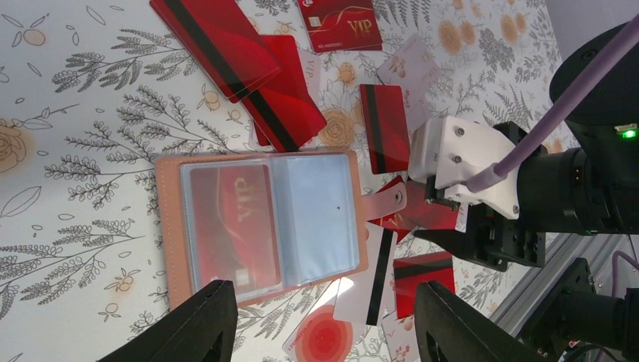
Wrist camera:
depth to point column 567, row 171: 20.4 centimeters
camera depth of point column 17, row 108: 17.5 centimeters
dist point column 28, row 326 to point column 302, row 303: 16.3 centimeters
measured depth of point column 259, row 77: 24.7 centimeters
